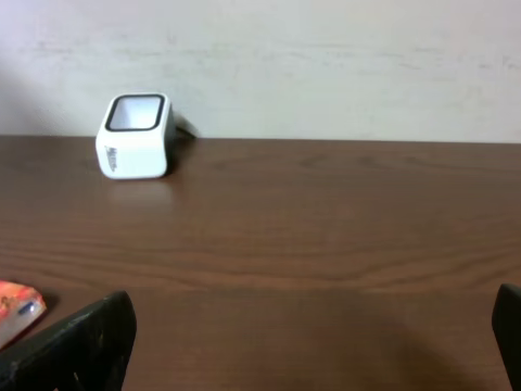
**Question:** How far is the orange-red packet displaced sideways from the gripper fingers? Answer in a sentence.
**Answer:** To be in line with the orange-red packet, the fingertips should slide 224 millimetres left.

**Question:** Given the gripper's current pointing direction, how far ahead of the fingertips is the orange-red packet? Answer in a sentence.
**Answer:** The along-axis distance from the fingertips to the orange-red packet works out to 126 millimetres.

